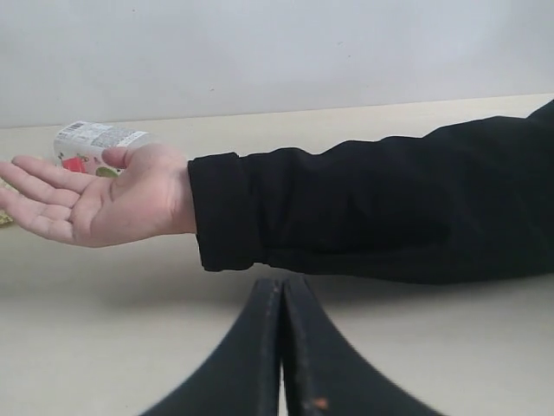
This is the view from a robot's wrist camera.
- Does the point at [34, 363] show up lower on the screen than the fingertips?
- yes
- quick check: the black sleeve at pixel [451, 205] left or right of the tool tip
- right
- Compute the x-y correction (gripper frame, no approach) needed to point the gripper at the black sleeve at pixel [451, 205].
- right 110 mm and down 29 mm
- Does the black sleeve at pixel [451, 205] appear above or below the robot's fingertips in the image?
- above
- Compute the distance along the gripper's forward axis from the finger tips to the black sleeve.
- 147 mm
